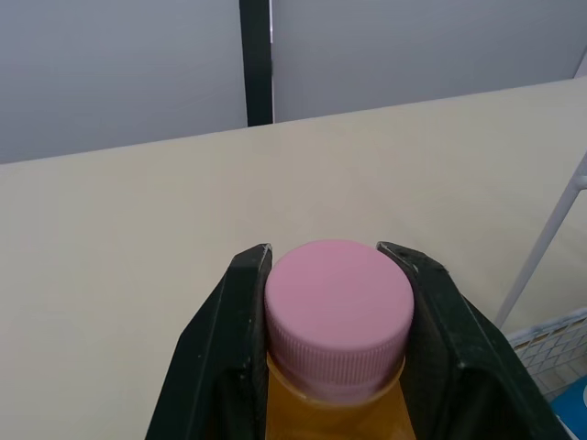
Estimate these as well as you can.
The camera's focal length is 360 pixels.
<question>distance from camera to the pink cap at (337, 308)?</question>
<answer>70 millimeters</answer>
<question>Tell me the depth offset from the surface at (329, 373) to the surface at (234, 63).</question>
<answer>497 millimeters</answer>
<question>Estimate depth: the surface at (507, 348).</question>
<answer>61 millimeters</answer>
<question>Along the viewing direction, how far away is the surface at (466, 391)?</question>
<answer>59 millimeters</answer>
<question>distance from the surface at (229, 21) to the pink cap at (337, 308)?</question>
<answer>557 millimeters</answer>
<question>Relative to the camera, is the surface at (229, 21) nearer than the surface at (417, 302)?</question>
<answer>no</answer>
